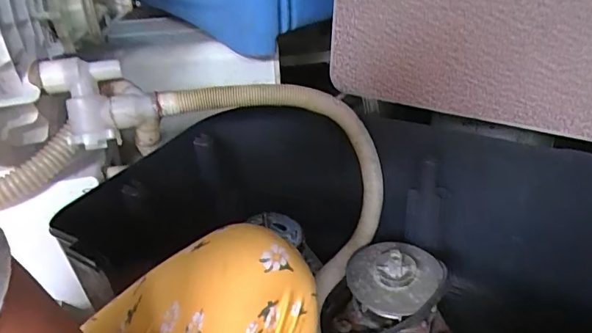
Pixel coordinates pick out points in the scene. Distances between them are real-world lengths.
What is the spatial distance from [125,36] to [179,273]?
800 mm

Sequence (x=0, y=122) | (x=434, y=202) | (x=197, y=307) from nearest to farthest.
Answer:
(x=197, y=307) → (x=0, y=122) → (x=434, y=202)

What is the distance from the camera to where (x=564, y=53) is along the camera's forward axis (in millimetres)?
616

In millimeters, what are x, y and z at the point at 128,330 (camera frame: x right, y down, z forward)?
(-129, 127, 360)

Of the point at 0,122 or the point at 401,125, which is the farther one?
the point at 401,125

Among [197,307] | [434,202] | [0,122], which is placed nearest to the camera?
[197,307]

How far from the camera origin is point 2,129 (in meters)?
0.621

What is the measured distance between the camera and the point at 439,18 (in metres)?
0.671

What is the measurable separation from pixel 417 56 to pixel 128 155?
1.955 ft

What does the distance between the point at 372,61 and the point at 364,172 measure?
0.608 feet

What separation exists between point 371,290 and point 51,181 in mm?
482

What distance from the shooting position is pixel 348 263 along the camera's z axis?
2.291ft

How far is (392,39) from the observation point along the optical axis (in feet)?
2.377

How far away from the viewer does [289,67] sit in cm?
121.2

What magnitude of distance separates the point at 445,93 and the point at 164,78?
58.7cm

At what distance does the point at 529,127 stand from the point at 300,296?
1.542ft

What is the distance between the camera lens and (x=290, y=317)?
14.78 inches

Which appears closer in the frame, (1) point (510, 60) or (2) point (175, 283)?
(2) point (175, 283)

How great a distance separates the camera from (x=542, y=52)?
63.1 cm

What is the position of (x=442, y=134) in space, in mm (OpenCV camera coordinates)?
(216, -47, 684)

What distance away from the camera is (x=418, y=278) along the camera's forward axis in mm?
645

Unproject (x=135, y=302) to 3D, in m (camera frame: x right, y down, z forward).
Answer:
(-0.129, 0.109, 0.373)

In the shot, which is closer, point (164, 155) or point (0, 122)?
point (0, 122)
